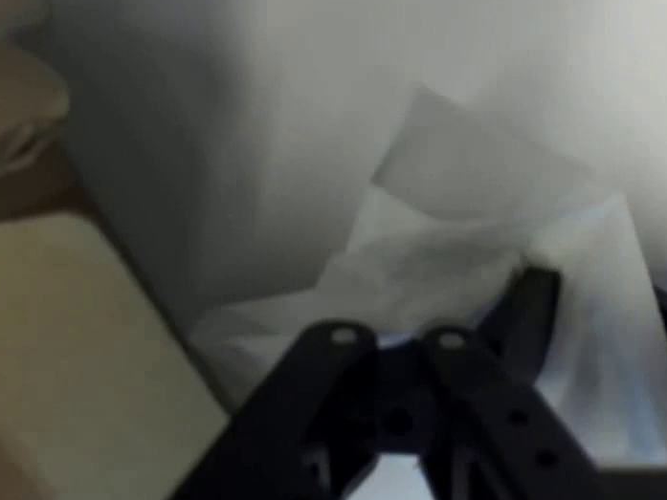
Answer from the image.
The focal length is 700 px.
[INFO] real distance the spot at pixel (199, 97) to the crumpled white paper towel seen at (416, 268): 2.3 inches
[INFO] viewer distance to the spot at pixel (405, 124): 5.7 inches
[INFO] the crumpled white paper towel seen at (416, 268) camera depth: 6.1 inches
[INFO] Distance (the spot at pixel (282, 380), the spot at pixel (600, 313)): 2.7 inches
[INFO] the spot at pixel (405, 124) → the spot at pixel (314, 447) length: 2.7 inches
